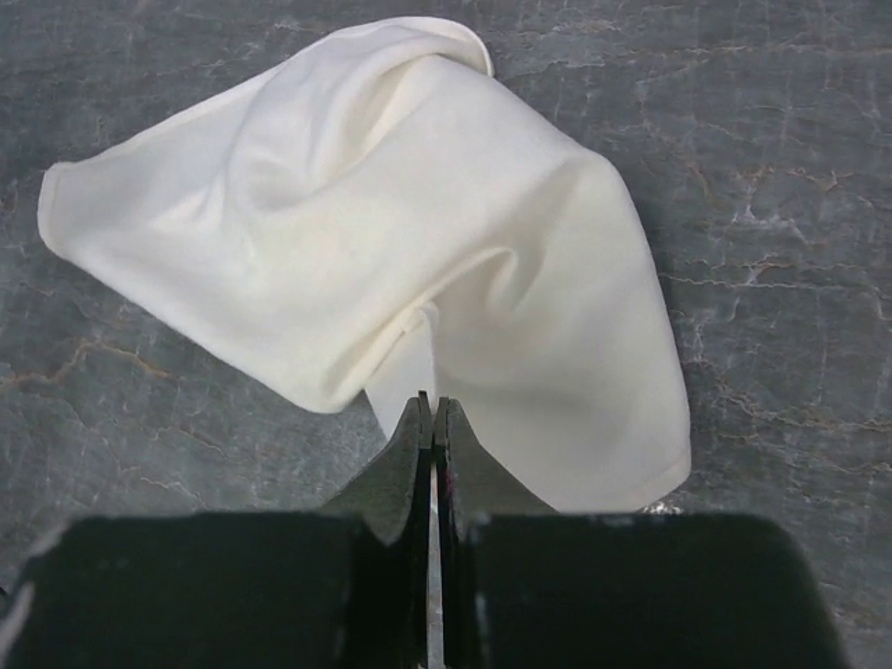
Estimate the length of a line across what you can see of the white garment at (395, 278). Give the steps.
Physical size ≈ 19.2 cm
Edge pixels: (312, 409), (513, 95)
Size in the image = √((513 - 312)² + (409 - 95)²) = 373 px
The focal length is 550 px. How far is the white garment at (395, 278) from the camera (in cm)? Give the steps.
Depth = focal length · physical size / size in the image = 550 · 19.2 / 373 = 28.3 cm
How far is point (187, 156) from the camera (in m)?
0.360
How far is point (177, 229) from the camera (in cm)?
34.2
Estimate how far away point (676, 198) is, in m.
0.275
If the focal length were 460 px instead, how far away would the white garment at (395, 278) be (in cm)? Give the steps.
Depth = focal length · physical size / size in the image = 460 · 19.2 / 373 = 23.7 cm
